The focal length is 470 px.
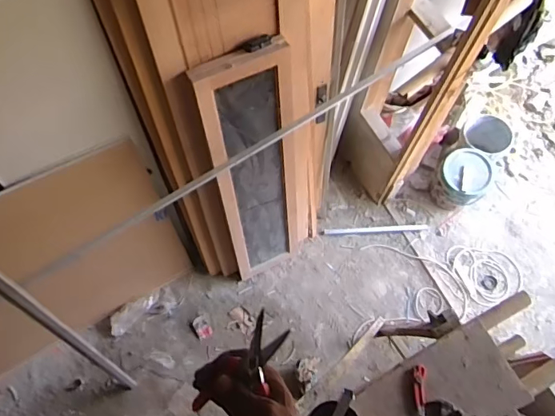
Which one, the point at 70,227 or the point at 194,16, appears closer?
the point at 194,16

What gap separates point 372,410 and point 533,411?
4.447ft

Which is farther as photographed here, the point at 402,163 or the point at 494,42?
the point at 402,163

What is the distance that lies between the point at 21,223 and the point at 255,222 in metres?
1.154

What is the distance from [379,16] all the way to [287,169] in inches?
32.11

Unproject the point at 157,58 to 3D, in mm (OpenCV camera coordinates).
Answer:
(-431, -538, 1703)

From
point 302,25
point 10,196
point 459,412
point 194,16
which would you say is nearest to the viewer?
point 459,412

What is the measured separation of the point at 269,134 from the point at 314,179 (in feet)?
2.381

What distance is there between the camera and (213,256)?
2.773 m

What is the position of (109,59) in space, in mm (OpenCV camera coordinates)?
(-624, -551, 1747)

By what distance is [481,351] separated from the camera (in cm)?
153.8

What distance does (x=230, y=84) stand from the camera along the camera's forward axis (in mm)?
1815

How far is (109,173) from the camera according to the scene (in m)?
2.142

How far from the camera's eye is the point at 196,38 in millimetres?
1680

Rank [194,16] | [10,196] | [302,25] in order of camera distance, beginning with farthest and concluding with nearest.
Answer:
[10,196]
[302,25]
[194,16]

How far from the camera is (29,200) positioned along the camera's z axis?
82.22 inches

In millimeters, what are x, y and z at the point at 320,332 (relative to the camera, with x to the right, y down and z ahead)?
(255, 746, 2836)

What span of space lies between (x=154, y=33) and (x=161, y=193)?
0.856 meters

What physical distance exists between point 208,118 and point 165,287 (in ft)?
4.370

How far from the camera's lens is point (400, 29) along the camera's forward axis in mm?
2353

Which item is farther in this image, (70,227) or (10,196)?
(70,227)

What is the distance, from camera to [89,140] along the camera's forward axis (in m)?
1.979

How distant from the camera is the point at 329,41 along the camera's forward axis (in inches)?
84.03
